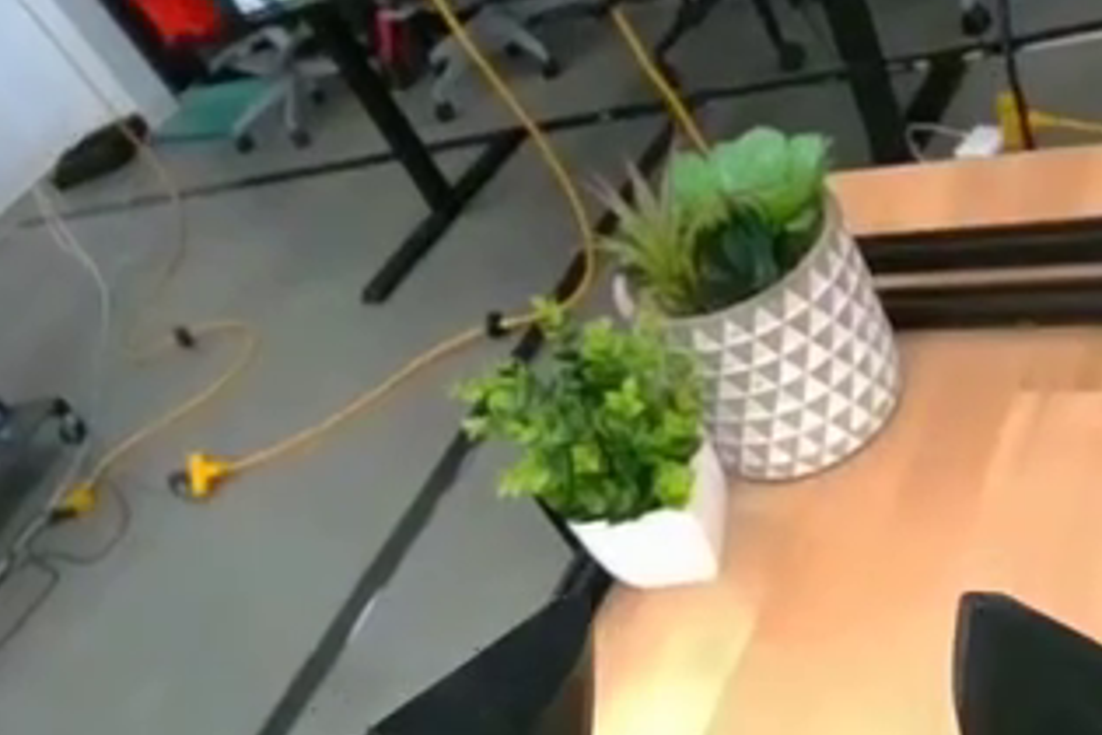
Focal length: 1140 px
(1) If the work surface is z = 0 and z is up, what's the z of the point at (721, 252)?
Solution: It's 13.7 cm up.
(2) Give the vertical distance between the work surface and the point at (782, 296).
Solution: Its height is 11.5 cm.
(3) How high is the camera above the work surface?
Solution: It's 44.6 cm up.
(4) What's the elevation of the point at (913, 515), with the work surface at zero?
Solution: It's 0.0 cm up.
